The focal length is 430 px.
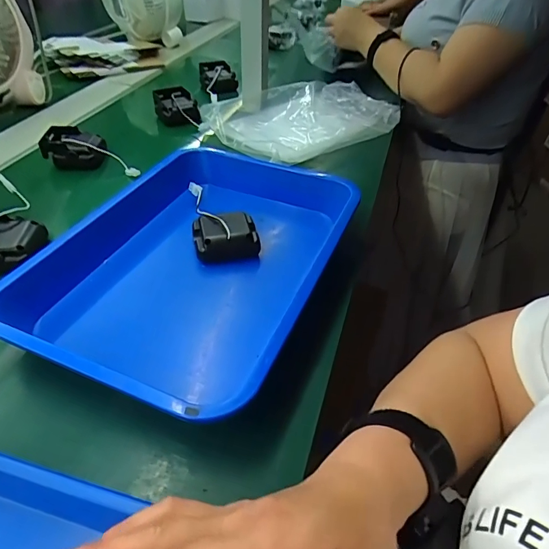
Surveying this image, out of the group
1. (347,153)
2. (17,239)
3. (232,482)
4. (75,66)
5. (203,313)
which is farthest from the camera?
(75,66)

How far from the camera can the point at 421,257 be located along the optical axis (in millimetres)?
1075

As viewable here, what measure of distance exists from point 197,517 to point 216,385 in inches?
6.39

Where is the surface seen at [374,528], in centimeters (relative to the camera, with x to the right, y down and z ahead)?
(4.6, 11.8, 19.7)

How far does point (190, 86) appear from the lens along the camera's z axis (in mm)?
1179

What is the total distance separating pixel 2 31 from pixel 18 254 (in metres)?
0.529

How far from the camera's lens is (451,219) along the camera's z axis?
3.290ft

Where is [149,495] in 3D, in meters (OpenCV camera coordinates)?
(-0.088, 0.154, 0.297)

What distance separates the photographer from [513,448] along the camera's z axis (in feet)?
0.805

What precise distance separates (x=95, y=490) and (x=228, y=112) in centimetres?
65.1

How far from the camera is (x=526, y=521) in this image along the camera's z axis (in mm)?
210

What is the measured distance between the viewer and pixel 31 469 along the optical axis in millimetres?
285

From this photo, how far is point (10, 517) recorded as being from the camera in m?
0.285

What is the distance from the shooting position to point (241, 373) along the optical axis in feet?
1.223

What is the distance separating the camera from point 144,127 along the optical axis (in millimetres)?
1295

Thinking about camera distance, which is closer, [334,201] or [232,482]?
[232,482]

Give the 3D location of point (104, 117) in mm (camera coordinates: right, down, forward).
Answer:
(-483, -448, 1210)

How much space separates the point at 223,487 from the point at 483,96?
75.9 centimetres

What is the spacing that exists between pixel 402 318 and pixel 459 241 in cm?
25.9

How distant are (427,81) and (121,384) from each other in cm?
78.1

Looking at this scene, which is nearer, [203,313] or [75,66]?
[203,313]

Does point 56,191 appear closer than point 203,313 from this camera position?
No

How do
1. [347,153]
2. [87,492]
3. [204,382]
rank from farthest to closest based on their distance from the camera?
1. [347,153]
2. [204,382]
3. [87,492]
